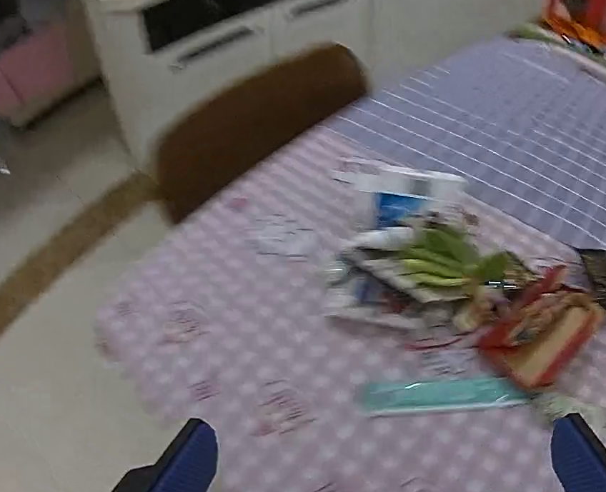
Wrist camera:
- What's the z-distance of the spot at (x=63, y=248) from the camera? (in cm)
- Estimated at 161.0 cm.
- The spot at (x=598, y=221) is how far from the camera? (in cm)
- Looks like 49.4 cm.
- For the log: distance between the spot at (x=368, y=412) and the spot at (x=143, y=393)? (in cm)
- Around 22.0 cm.
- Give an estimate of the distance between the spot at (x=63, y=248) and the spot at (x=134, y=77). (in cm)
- 78.0 cm
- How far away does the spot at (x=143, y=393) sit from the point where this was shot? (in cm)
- Roughly 40.1 cm from the viewpoint.
